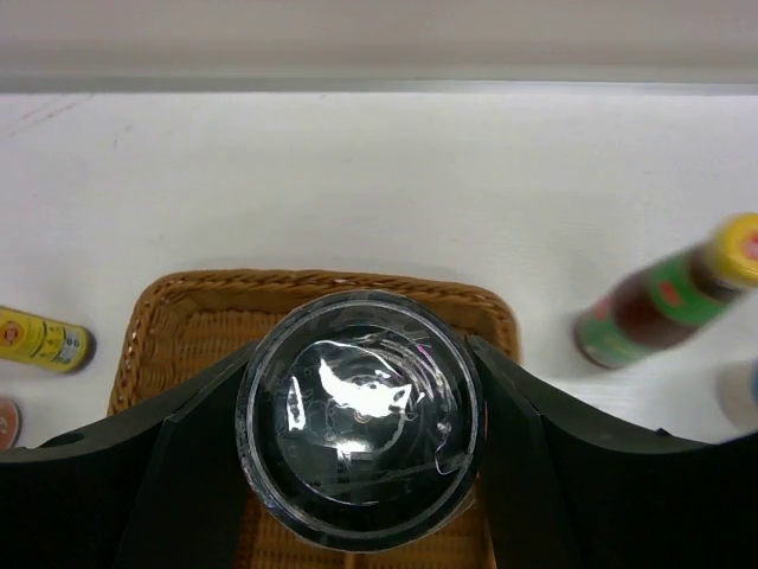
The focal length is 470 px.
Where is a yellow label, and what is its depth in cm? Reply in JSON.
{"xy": [36, 340], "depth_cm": 35.8}
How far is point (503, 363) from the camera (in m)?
0.12
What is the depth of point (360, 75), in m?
0.49
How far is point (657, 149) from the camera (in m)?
0.43
